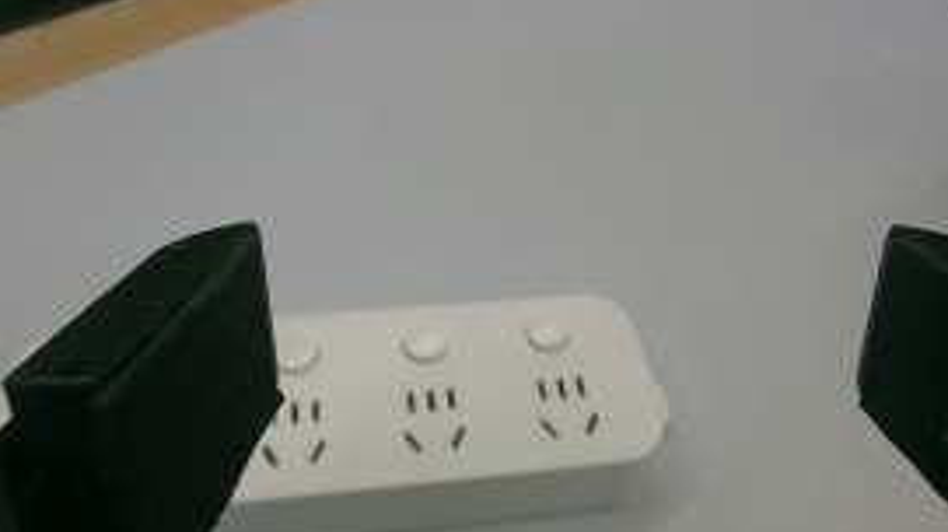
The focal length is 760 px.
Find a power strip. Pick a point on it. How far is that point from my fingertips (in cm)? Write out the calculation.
Where the fingertips would meet: at (582, 315), depth ≈ 11.2 cm
Power strip: at (474, 414), depth ≈ 24.0 cm
Ahead = object depth - fingertip depth = 24.0 - 11.2 = 12.8 cm
Right of the fingertips ≈ -2.3 cm
Down from the fingertips ≈ 3.4 cm
Straight-line distance = sqrt(ahead^2 + right^2 + down^2) = sqrt(12.8^2 + (-2.3)^2 + 3.4^2) = 13.4 cm
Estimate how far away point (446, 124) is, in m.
0.389
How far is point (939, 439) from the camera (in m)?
0.090
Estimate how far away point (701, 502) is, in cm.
26.0
